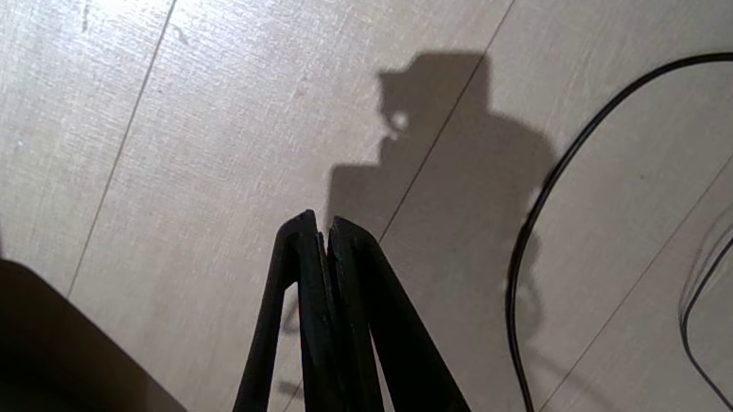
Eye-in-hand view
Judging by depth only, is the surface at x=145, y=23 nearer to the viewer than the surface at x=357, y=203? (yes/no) Yes
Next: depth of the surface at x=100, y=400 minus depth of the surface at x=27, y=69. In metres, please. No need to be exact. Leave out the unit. 0.09
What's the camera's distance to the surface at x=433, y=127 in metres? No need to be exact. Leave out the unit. 0.44
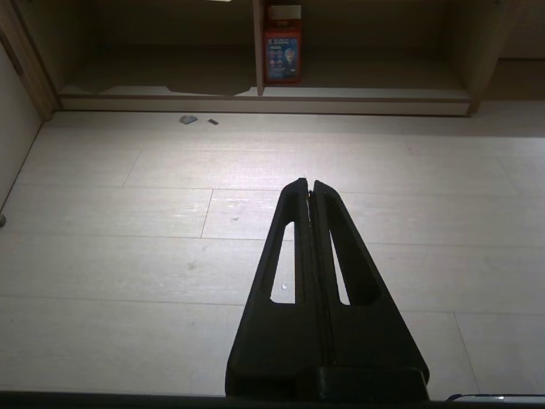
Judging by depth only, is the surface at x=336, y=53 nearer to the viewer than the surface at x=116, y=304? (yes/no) No
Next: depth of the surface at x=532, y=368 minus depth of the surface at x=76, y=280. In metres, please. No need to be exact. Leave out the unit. -0.18
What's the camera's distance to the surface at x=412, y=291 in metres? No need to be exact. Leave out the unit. 0.85
